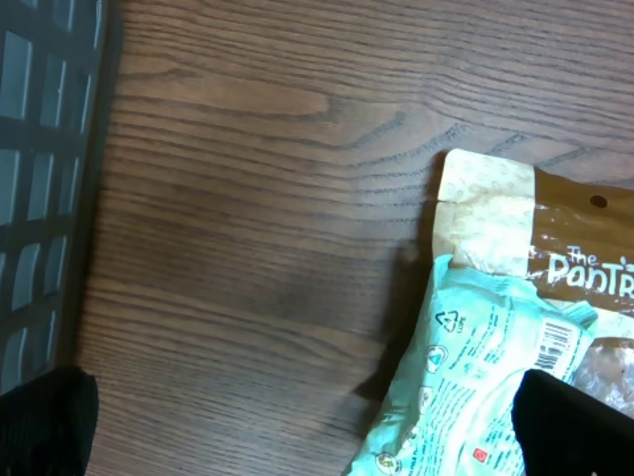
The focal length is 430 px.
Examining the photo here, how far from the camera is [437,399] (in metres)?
0.19

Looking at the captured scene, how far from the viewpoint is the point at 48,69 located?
150 mm

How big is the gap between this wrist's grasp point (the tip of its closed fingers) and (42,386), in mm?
50

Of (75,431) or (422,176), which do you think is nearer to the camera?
(75,431)

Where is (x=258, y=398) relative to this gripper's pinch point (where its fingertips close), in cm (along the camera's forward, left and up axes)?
(15.0, 2.8, -5.8)

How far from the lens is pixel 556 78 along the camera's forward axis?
0.22 m

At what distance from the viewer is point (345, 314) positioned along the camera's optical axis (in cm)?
23.8

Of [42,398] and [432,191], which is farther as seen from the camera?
[432,191]

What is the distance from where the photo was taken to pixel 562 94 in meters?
0.22

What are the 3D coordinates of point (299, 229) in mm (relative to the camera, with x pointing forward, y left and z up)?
(234, 10, 5)

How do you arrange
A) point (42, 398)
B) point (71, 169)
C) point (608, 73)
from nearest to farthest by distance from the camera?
point (42, 398)
point (71, 169)
point (608, 73)

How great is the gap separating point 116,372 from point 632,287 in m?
0.27

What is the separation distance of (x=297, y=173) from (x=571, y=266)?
13.8cm

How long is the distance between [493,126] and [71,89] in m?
0.20

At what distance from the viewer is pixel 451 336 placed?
0.18 m

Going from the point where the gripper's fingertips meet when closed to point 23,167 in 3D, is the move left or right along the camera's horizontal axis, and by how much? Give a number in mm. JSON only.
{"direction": "left", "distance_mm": 100}

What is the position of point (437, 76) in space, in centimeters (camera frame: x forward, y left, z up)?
(22.3, -6.2, 8.3)

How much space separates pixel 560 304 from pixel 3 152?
22.8 centimetres

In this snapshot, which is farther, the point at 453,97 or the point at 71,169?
the point at 453,97

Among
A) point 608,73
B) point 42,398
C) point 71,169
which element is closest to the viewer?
point 42,398

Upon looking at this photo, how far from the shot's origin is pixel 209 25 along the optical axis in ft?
0.73

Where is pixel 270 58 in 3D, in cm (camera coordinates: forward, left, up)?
(22.5, 2.5, 9.4)

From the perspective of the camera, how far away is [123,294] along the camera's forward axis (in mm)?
240

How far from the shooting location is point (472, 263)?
0.20m

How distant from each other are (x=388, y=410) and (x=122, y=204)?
0.582 ft

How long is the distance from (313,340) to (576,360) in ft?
0.41

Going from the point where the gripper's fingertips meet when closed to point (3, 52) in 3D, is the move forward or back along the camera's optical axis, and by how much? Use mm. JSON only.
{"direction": "forward", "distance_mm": 30}
